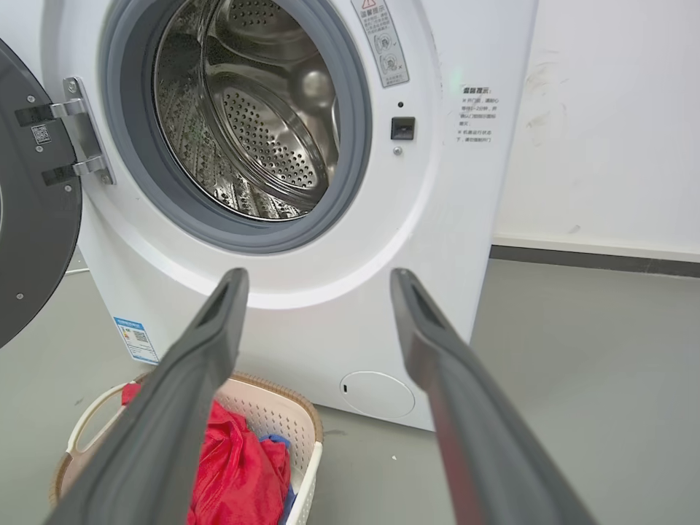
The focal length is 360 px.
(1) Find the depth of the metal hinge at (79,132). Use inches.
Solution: 16.9 in
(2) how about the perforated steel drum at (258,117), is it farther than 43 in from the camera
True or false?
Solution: false
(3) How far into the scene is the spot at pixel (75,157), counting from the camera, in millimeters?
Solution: 429 mm
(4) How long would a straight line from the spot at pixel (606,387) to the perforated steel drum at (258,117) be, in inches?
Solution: 32.5 in
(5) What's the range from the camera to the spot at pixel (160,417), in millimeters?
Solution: 64 mm
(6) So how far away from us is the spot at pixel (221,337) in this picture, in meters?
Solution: 0.086 m
